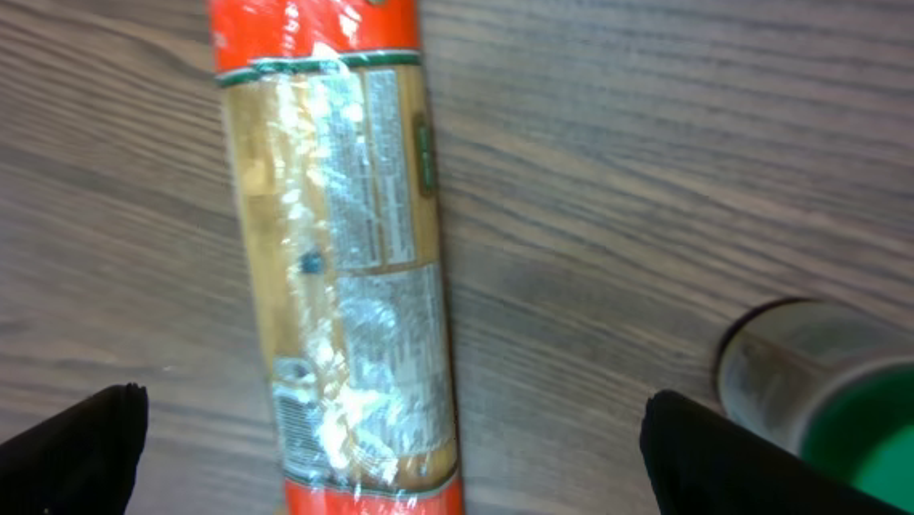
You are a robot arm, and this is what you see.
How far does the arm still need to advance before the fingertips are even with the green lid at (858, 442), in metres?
0.038 metres
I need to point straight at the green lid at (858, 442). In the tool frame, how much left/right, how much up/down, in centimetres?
13.2 centimetres right and 4.7 centimetres down
